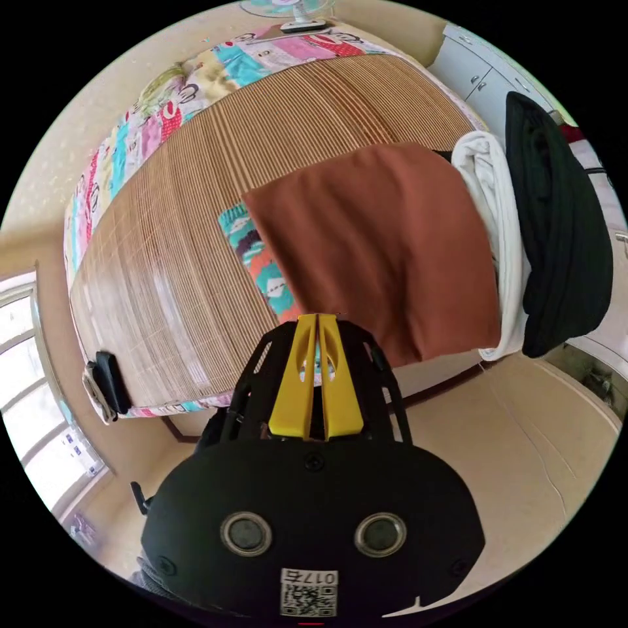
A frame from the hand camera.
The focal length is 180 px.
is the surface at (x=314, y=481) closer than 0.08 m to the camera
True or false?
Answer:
True
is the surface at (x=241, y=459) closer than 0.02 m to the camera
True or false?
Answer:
False
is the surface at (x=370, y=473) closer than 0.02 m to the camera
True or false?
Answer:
False
